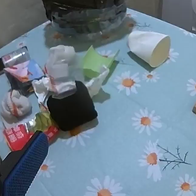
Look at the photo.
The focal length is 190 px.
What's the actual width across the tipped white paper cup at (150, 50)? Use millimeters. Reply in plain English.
Maybe 102 mm.
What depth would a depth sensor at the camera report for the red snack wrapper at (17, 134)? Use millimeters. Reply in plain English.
311 mm or so.
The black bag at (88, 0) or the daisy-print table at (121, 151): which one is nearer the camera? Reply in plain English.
Pretty sure it's the daisy-print table.
